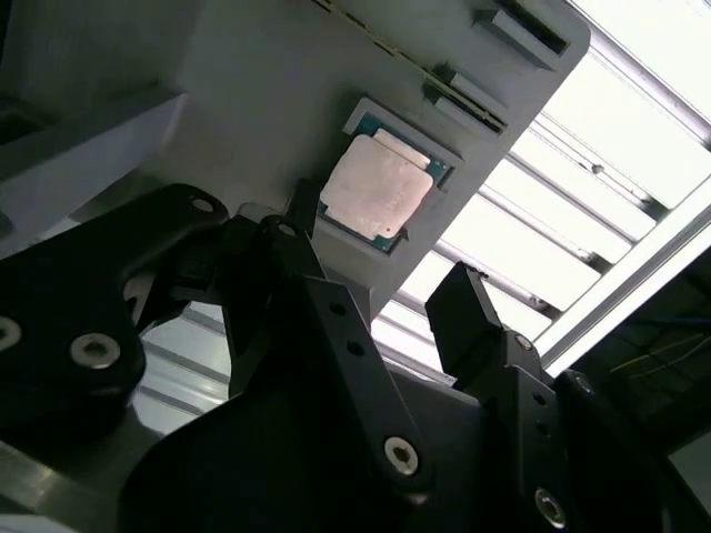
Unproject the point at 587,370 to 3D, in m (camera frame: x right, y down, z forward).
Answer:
(0.729, 0.332, 1.364)

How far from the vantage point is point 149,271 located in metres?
0.086

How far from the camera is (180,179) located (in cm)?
21.8

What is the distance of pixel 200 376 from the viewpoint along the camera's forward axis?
0.968 feet

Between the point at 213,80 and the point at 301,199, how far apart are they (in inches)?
3.89

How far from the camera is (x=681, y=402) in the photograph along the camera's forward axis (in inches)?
55.94

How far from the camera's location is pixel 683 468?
1.102 meters

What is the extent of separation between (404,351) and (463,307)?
0.154 m

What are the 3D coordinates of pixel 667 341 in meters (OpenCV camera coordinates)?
(0.945, 0.233, 1.312)

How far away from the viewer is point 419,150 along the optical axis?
0.200 meters

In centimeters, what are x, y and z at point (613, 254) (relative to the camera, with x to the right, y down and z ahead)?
(14.8, -0.5, 24.9)

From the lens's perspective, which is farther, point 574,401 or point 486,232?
point 486,232

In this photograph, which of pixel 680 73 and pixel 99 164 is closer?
pixel 99 164

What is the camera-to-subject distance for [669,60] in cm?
19.8

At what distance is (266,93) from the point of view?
19.8cm

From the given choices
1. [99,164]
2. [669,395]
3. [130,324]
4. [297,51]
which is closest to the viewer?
[130,324]

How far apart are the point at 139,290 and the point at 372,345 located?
0.046 meters

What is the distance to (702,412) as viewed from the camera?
1133mm

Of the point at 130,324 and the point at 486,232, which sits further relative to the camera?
the point at 486,232

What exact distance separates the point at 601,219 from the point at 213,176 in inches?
8.14

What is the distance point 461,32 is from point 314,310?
0.517ft

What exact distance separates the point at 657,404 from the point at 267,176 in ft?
5.630

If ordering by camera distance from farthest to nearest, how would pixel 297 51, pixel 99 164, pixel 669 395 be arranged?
pixel 669 395
pixel 297 51
pixel 99 164
